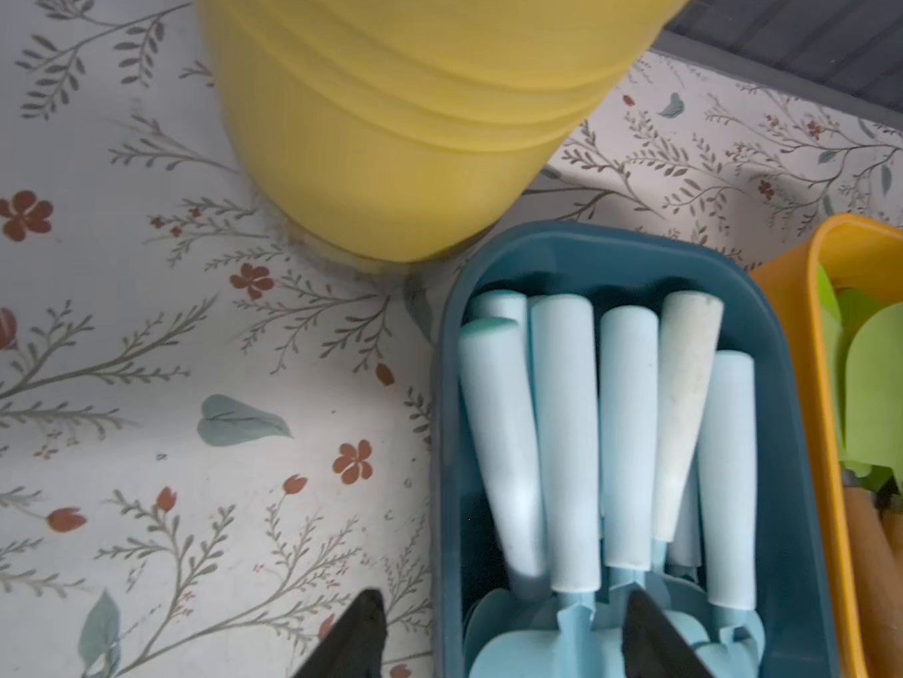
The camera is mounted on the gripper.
<question>does the gripper need to shift right to line up with the blue storage box at pixel (x=618, y=267)
True or false?</question>
<answer>True</answer>
<question>by how far is the blue storage box at pixel (x=618, y=267) above or below the gripper axis in the wrist cam image</question>
<answer>It's 33 millimeters up.</answer>
<question>Estimate how far from the lens the blue storage box at pixel (x=618, y=267) is.</question>
<answer>Estimated at 195 millimeters.</answer>
